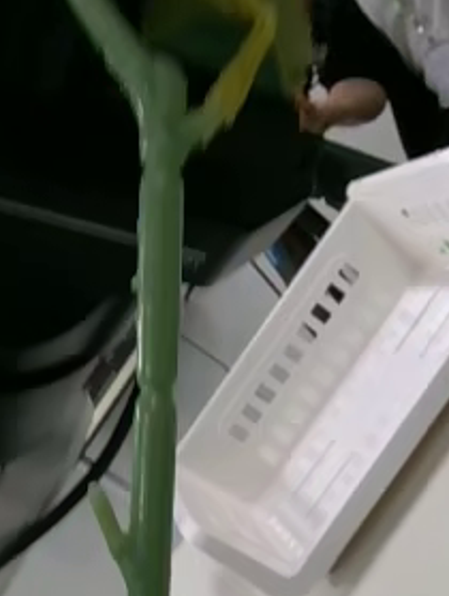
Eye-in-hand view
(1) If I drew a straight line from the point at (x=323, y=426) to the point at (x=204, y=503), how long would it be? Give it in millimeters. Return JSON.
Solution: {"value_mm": 162}
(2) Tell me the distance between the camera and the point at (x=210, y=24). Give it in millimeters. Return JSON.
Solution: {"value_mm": 155}
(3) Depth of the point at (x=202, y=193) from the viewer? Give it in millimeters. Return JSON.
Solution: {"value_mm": 162}
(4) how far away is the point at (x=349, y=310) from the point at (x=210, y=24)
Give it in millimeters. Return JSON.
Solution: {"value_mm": 724}
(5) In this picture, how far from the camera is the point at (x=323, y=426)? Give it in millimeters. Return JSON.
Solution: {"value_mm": 832}
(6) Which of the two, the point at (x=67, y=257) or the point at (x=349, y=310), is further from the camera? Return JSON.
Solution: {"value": "point at (x=349, y=310)"}
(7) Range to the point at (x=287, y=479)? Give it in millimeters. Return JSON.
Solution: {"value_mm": 827}
